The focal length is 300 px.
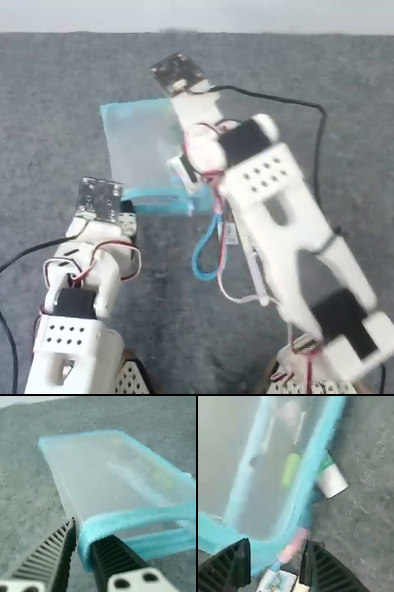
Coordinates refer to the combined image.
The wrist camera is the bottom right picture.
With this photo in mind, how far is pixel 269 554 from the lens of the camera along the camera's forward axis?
192mm

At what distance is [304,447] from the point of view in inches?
9.22

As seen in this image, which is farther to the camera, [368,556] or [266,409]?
[368,556]

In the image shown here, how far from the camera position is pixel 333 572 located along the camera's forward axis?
10.9 centimetres

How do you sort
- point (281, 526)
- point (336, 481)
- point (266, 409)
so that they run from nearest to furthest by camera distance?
point (281, 526) → point (266, 409) → point (336, 481)

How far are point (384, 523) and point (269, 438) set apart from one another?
120 millimetres

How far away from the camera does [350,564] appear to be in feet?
0.829

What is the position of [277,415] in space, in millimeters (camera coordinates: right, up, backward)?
(-15, 61, -234)

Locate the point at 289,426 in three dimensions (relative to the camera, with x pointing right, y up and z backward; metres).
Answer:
(-0.006, 0.054, -0.237)

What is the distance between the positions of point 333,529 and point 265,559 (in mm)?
81

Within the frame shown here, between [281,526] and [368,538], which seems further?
[368,538]

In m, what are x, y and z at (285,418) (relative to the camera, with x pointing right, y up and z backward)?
(-0.008, 0.060, -0.237)

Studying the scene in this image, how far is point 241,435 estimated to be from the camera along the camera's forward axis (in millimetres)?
216

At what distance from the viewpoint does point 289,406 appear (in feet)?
0.783

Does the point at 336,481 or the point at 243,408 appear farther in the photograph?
the point at 336,481

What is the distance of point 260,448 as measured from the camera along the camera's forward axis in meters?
0.223

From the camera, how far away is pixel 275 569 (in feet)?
0.806

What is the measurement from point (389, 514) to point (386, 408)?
89mm

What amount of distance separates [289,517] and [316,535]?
2.02 inches

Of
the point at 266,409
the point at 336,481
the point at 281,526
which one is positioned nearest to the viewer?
the point at 281,526

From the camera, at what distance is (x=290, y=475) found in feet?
0.746

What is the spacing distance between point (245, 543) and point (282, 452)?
0.395 feet
